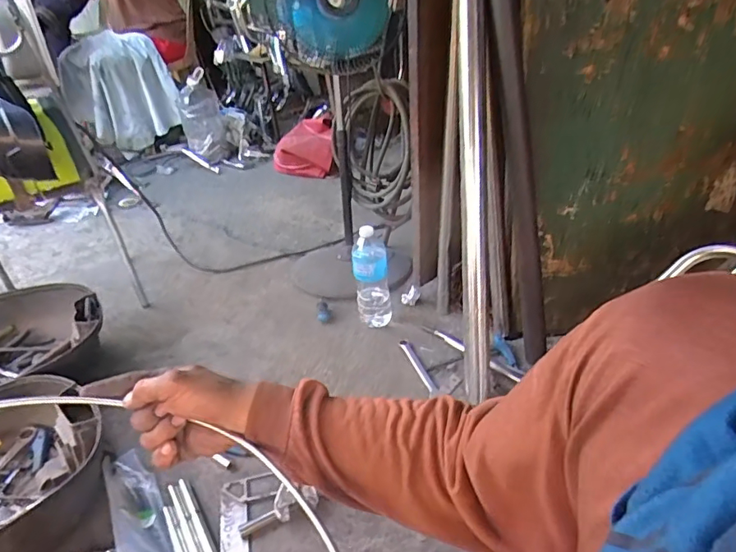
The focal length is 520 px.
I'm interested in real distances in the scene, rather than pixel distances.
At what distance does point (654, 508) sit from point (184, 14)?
107.95 inches

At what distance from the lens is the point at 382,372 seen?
3.822 feet

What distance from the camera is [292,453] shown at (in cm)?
45.1

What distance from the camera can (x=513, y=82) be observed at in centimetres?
100.0

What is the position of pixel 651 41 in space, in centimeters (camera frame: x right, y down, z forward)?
(55.1, -45.5, 100.6)

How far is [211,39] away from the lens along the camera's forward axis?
8.608 feet

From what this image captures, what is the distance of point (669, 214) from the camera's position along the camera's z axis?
113.7 centimetres

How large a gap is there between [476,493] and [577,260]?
0.889 metres

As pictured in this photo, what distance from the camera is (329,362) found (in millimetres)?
1204

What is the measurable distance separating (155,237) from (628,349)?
1.704 metres

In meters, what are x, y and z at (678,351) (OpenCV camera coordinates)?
(0.134, 0.033, 0.224)

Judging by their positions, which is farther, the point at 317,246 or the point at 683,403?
the point at 317,246

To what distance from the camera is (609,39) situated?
972mm

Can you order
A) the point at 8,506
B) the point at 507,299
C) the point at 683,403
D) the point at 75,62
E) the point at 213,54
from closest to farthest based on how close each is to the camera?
1. the point at 683,403
2. the point at 8,506
3. the point at 507,299
4. the point at 75,62
5. the point at 213,54

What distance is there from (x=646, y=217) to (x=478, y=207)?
1.265ft

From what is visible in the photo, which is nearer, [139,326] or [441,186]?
[441,186]

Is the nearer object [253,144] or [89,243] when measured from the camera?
[89,243]

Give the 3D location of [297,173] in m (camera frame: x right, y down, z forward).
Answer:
(-0.290, -0.422, 2.150)

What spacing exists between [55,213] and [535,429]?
2.026m

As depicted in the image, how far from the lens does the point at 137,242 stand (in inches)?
64.62

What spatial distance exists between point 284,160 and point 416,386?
4.203 feet

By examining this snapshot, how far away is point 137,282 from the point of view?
1440mm

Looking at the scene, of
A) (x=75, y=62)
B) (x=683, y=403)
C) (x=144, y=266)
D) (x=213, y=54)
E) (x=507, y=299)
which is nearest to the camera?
(x=683, y=403)
